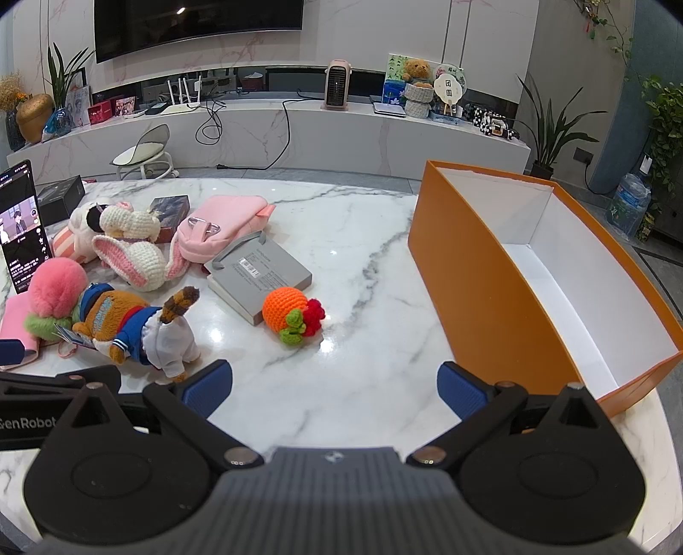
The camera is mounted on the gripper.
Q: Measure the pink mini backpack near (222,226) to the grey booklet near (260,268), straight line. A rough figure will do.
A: about 7 cm
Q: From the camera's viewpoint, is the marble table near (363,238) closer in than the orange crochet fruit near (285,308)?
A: no
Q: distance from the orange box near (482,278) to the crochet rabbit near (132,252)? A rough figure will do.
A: about 33 cm
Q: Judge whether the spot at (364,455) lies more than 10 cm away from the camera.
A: no
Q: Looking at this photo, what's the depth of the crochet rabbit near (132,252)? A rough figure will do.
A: about 28 cm
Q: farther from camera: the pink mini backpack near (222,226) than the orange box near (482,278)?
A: yes
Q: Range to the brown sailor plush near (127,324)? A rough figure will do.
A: about 22 cm
